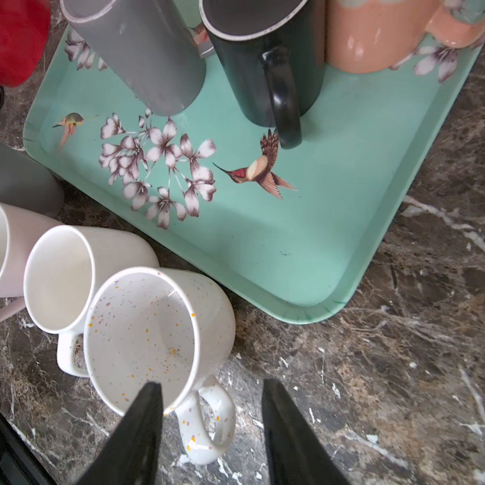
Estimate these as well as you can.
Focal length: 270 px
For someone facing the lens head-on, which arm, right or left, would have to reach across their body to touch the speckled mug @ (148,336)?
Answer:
left
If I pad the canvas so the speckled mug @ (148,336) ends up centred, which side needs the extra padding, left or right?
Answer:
left
